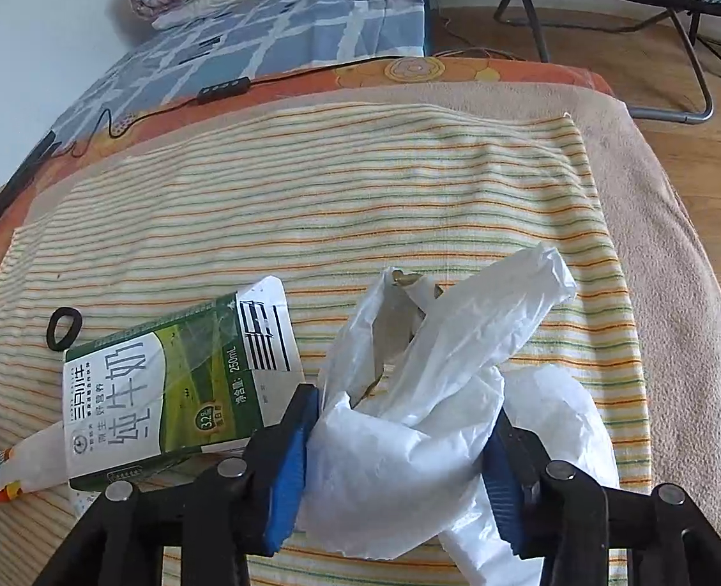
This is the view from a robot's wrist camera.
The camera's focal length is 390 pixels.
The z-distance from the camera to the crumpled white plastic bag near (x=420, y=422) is 3.9 inches.
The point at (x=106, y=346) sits 6.5 inches from the camera.
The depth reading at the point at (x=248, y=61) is 19.8 inches.
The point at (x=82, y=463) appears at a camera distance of 5.2 inches.
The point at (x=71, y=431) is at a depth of 5.6 inches.
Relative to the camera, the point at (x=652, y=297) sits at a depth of 6.6 inches.
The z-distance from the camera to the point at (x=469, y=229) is 7.9 inches.
